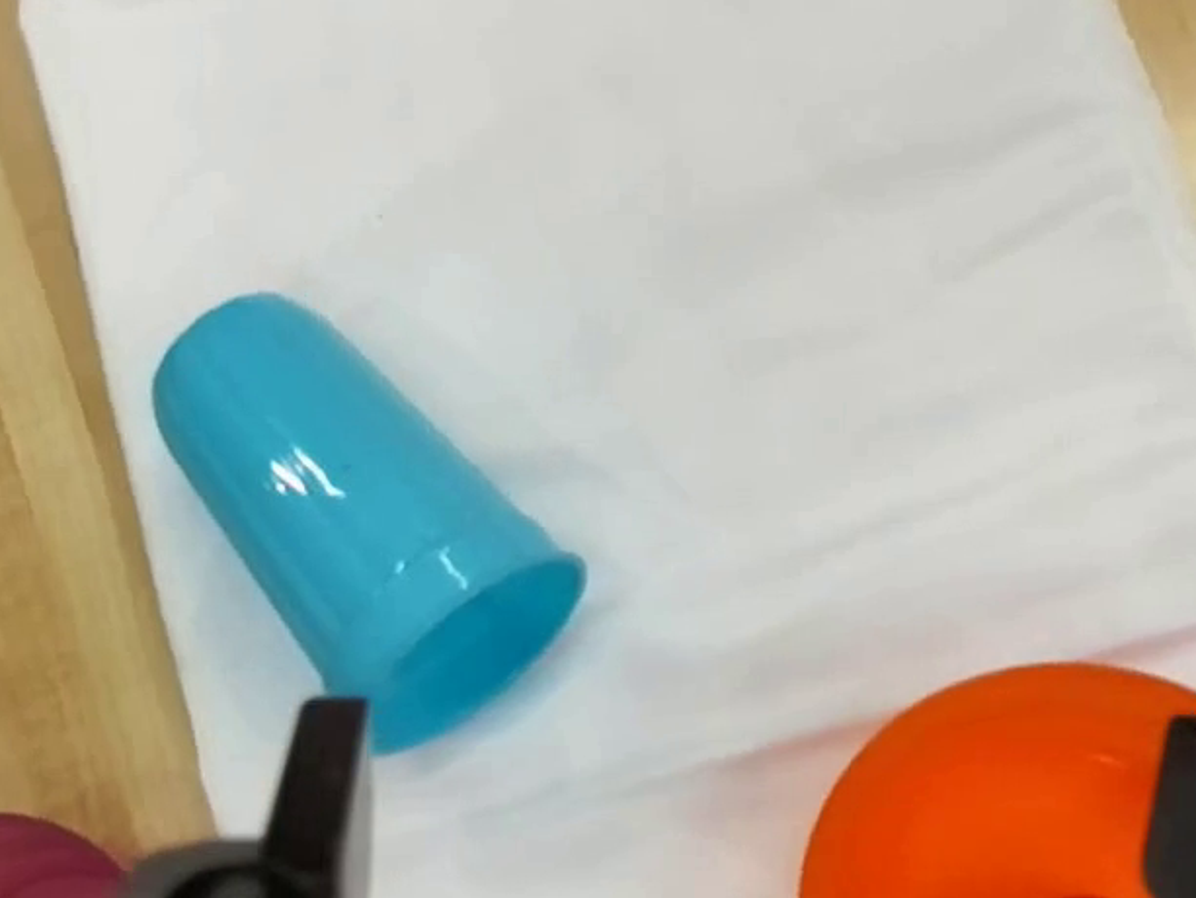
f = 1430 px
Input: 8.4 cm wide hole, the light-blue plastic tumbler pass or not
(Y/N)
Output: Y
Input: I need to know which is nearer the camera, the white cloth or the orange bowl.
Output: The orange bowl
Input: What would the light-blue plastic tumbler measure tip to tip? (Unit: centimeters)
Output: Approx. 13.2 cm
